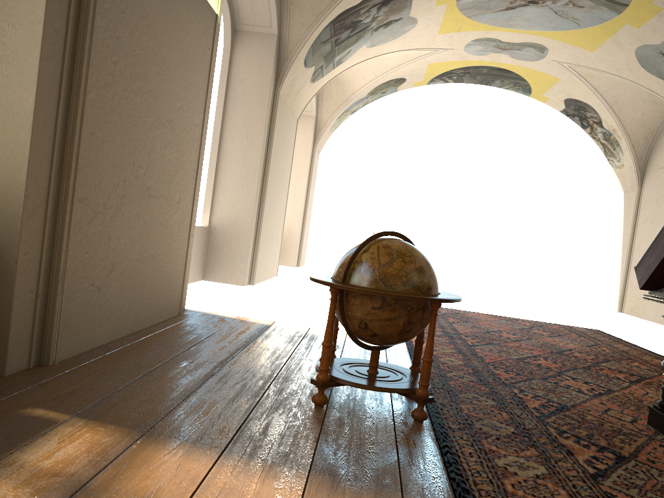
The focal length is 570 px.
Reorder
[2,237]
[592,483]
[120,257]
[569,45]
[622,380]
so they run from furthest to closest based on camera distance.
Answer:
1. [569,45]
2. [622,380]
3. [120,257]
4. [2,237]
5. [592,483]

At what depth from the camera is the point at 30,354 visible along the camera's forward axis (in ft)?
14.7

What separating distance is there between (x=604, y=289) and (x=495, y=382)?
17.0 meters

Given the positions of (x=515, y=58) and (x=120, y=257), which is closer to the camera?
(x=120, y=257)

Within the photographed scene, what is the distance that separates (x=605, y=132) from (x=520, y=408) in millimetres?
17414

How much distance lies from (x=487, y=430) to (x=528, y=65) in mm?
16445

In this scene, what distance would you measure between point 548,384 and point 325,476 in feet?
12.9

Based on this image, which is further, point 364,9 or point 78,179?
point 364,9

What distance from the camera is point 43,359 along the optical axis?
4.59 meters

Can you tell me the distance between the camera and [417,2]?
526 inches

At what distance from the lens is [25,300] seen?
432 centimetres

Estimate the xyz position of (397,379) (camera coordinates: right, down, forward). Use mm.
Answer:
(543, 978, 4745)

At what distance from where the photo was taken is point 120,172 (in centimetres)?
540

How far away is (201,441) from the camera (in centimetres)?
348

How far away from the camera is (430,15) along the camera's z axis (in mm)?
14387

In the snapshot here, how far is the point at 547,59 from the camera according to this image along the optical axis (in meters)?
17.3

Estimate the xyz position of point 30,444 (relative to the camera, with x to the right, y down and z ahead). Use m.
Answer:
(-1.64, 1.00, 3.12)

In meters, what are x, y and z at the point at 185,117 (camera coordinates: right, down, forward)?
(-1.76, -1.72, 6.91)

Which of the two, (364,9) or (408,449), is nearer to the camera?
(408,449)

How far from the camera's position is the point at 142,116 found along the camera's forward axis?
5691 mm

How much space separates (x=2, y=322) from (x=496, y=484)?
356cm

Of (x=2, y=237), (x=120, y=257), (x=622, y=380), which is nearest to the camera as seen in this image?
(x=2, y=237)

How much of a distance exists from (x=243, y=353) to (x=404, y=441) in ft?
8.08
